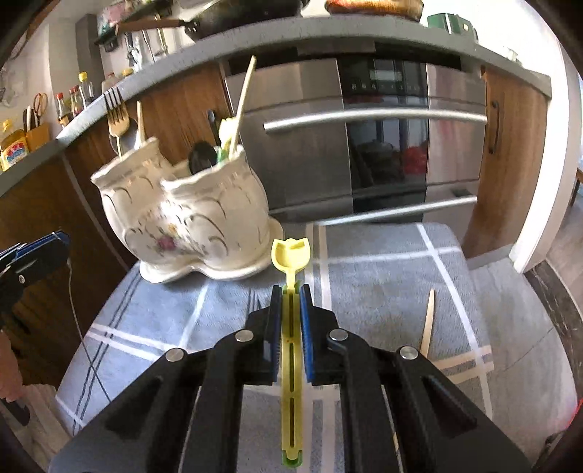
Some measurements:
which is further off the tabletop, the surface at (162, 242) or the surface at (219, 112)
surface at (219, 112)
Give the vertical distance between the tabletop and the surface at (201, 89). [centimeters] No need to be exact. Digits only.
20
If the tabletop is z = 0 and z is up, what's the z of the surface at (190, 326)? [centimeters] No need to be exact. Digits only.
0
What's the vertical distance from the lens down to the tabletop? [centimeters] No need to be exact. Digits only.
16
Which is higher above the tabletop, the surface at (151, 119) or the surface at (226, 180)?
surface at (151, 119)
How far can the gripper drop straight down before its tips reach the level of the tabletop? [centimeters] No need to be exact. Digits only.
6
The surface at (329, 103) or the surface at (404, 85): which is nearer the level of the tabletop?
surface at (329, 103)
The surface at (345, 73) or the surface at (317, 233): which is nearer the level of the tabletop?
surface at (317, 233)
